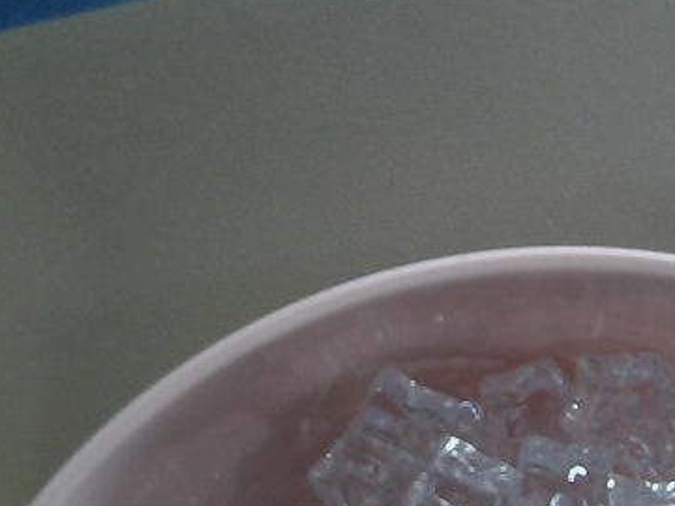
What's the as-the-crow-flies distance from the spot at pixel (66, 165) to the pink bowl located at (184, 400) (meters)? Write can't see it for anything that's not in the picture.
Somewhere around 0.123 meters.

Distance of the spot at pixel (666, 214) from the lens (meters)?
0.220 meters or so.

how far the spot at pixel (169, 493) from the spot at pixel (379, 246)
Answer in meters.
Somewhere around 0.090 meters.

